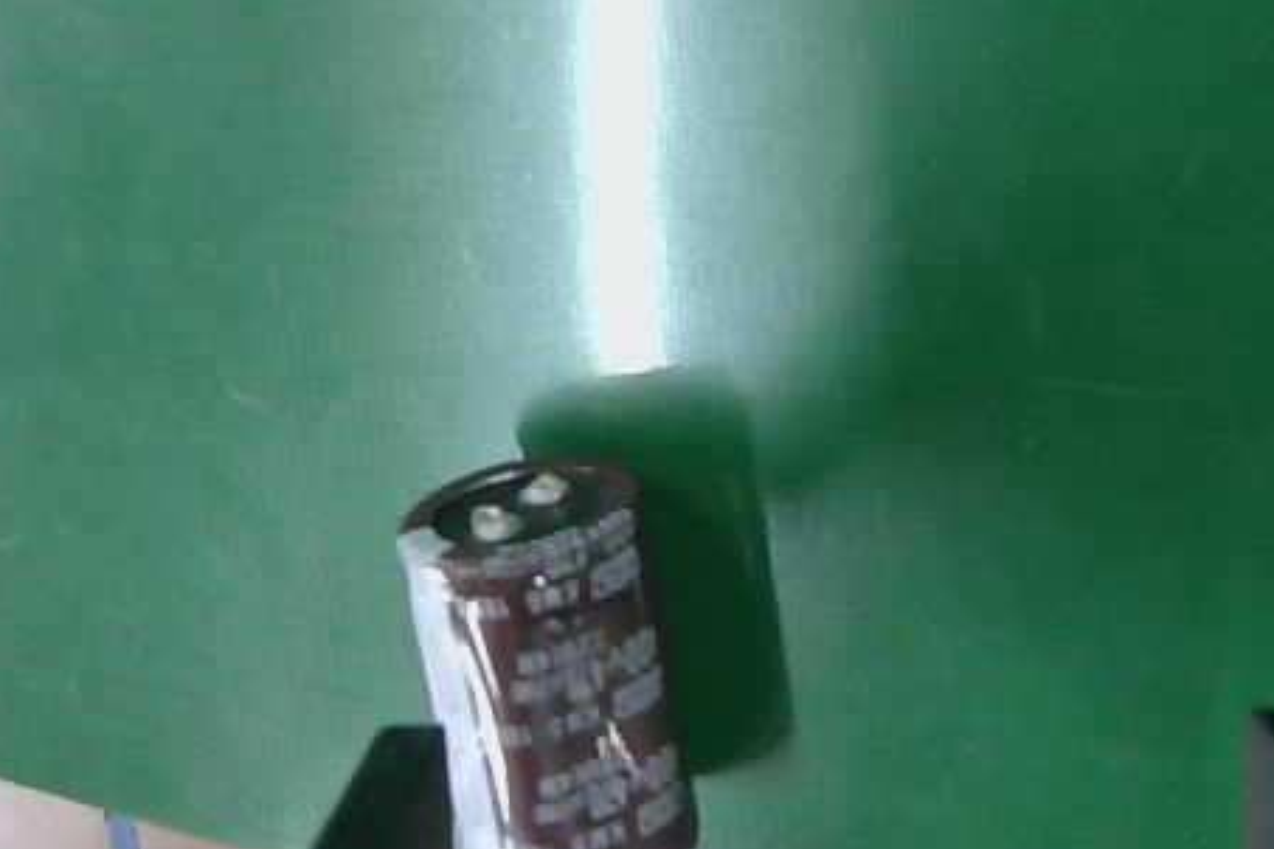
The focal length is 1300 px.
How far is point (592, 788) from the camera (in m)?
0.16
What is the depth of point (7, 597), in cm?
22.3
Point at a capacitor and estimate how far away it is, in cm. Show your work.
Position in the image: (530, 588)
Edges: (437, 712), (662, 676)
Size in the image = √((662 - 437)² + (712 - 676)²) = 228 px
True size ≈ 2.8 cm
Distance = focal length × true size / size in the image = 1300 × 2.8 / 228 = 16.0 cm
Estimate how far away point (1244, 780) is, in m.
0.15
